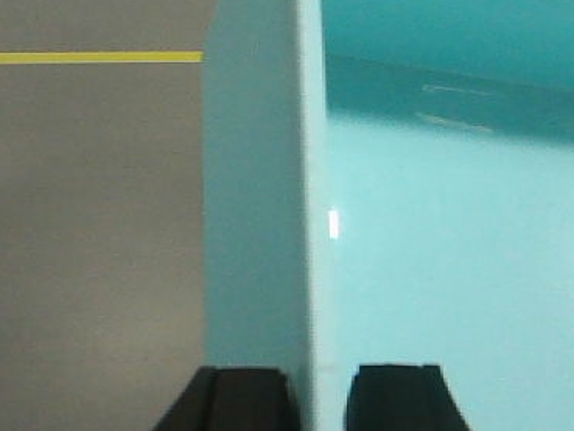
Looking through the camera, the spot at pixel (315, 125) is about 0.114 meters away.
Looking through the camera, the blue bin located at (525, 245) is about 0.236 meters away.
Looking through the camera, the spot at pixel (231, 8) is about 0.193 meters away.
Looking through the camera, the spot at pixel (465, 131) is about 0.238 meters away.
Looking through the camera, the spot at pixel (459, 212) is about 0.231 meters away.
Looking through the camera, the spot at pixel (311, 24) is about 0.120 meters away.
